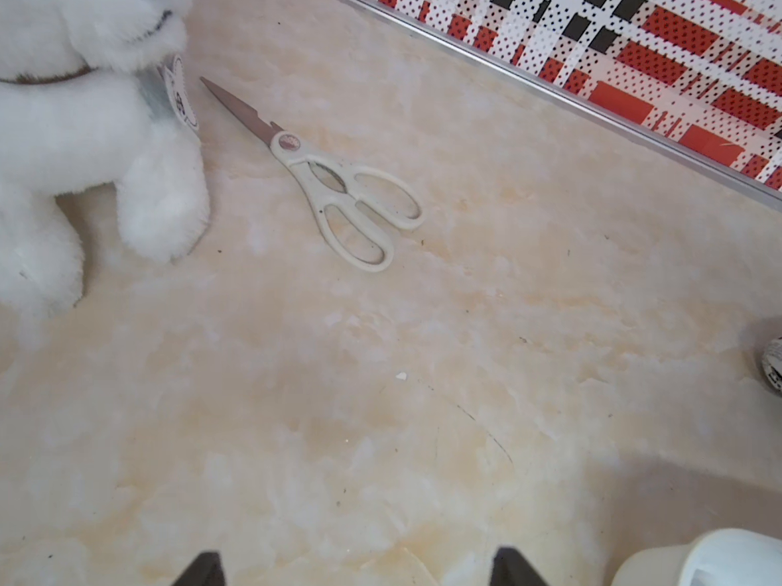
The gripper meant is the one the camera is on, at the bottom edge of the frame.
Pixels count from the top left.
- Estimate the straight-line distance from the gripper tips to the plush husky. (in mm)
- roughly 181 mm
